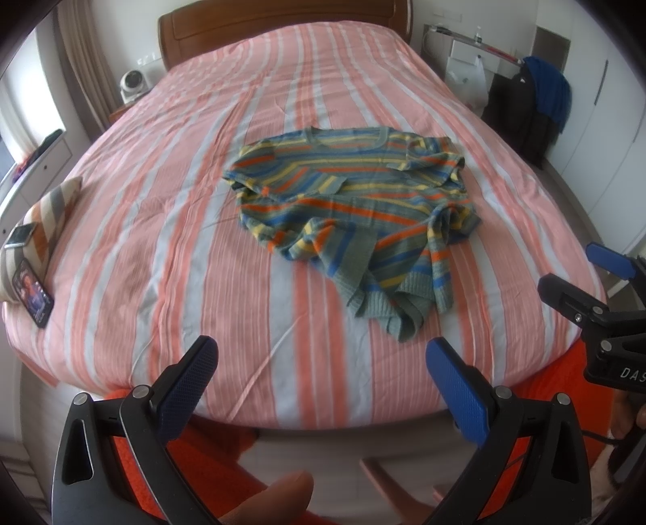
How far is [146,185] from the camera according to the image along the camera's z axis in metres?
0.396

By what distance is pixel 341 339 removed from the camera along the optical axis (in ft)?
0.819

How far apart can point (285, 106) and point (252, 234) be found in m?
0.451

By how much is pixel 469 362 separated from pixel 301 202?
11.07 inches

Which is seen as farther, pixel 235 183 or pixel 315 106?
pixel 315 106

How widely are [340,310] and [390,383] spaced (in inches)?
3.76

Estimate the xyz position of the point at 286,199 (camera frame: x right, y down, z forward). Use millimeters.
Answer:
(-46, -92, 330)

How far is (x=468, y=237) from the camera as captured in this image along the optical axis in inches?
11.74

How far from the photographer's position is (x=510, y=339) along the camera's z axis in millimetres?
242

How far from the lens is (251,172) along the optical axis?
35.7cm

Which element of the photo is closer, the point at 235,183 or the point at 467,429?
the point at 467,429

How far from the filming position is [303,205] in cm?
30.7

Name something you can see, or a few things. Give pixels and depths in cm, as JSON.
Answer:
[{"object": "small knit sweater", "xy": [355, 210], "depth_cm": 31.2}]

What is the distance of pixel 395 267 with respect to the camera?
0.271m

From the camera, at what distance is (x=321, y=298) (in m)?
0.268

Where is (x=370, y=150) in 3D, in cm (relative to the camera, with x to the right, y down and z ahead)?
(9.5, -21.6, 42.1)

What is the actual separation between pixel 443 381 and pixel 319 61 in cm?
129.9

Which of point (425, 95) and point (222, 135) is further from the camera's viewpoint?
point (425, 95)
